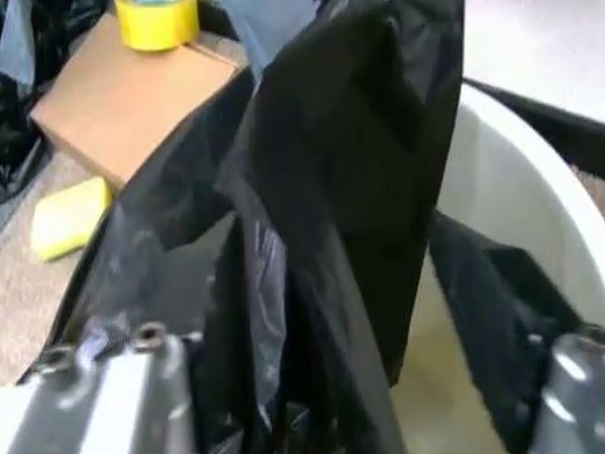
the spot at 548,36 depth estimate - 434 millimetres.
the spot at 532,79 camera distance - 474 millimetres.
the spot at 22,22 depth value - 631 millimetres.
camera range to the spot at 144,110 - 602 millimetres.
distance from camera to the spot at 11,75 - 639 millimetres.
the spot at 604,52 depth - 414 millimetres.
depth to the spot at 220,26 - 709 millimetres.
